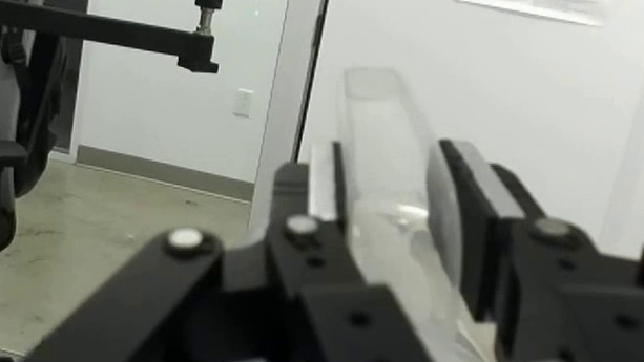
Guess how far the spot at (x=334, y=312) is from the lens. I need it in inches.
4.0 inches.
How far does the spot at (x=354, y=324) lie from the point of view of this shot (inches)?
3.9 inches.
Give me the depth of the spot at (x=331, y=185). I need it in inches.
5.9 inches.
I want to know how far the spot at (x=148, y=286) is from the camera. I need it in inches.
4.3 inches.
